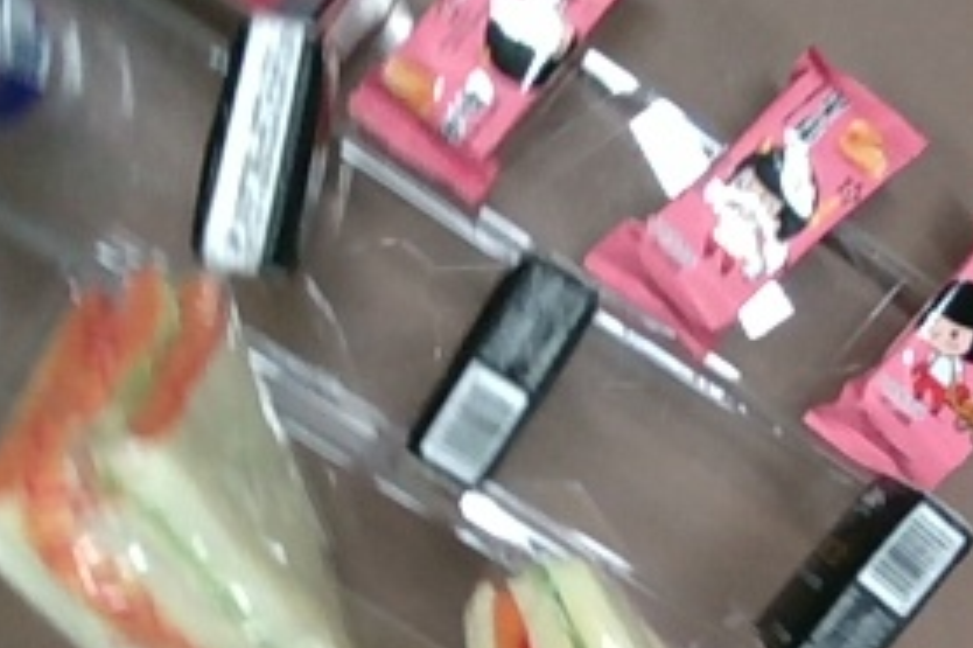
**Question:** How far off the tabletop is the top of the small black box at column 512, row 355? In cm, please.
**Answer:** 14.6

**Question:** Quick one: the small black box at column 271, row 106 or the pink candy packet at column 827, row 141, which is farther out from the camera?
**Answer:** pink candy packet

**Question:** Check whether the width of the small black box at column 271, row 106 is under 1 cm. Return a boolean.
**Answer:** false

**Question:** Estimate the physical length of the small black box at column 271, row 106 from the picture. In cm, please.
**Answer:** 7.4

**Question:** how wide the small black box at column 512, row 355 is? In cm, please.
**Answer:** 2.8

